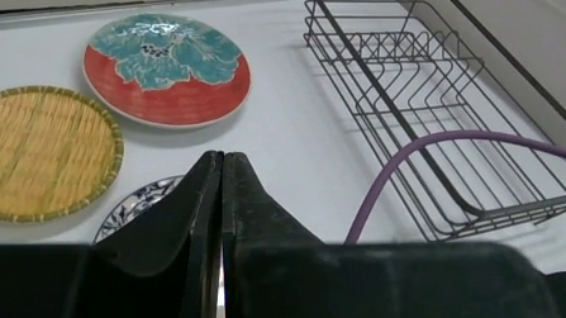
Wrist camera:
To bring the red plate seen at (163, 70) to the dish rack seen at (396, 60), is the motion to the right or to the left in the image?
Answer:
Right
Is the red plate seen at (163, 70) too wide for the robot's fingers, which open to 0.34 m?
Answer:
No
